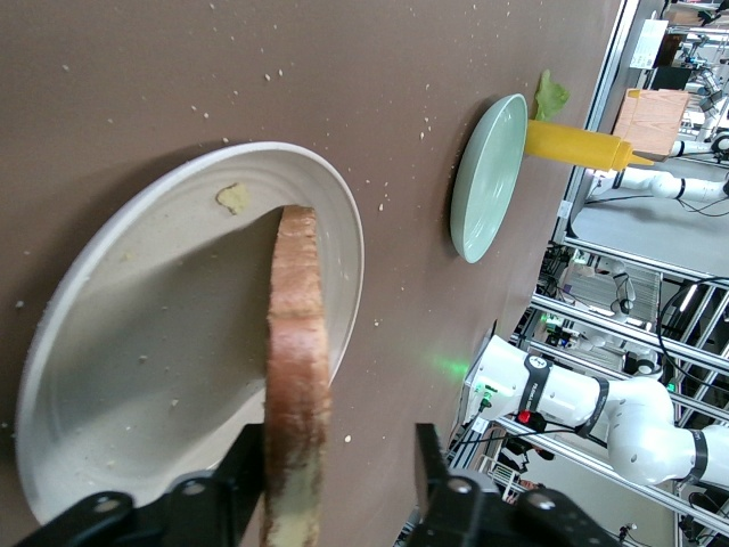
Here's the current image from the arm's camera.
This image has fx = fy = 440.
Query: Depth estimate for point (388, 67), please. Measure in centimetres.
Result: 29.0cm
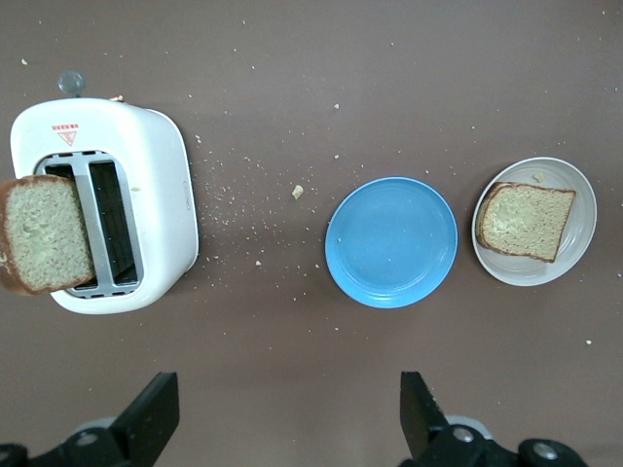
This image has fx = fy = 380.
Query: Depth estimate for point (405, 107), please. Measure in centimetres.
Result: 53.7cm
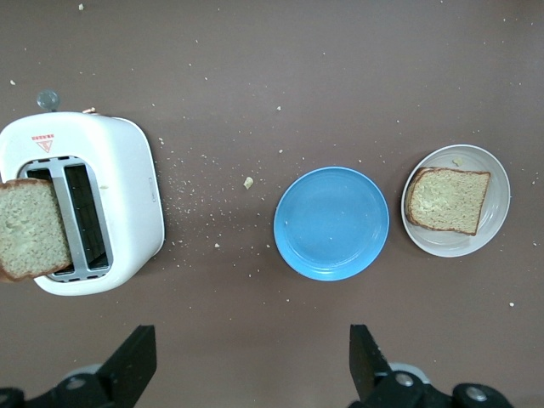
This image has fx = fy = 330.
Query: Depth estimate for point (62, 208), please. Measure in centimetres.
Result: 38.9cm
